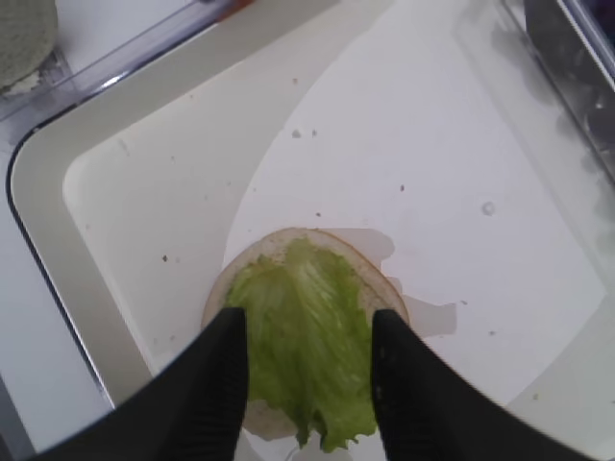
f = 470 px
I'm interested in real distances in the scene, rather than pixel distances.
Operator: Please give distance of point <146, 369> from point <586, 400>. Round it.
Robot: about 20 centimetres
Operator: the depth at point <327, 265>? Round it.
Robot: about 20 centimetres
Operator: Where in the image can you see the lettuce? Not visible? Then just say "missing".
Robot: <306, 357>
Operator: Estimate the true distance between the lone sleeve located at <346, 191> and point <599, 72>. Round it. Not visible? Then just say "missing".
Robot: missing
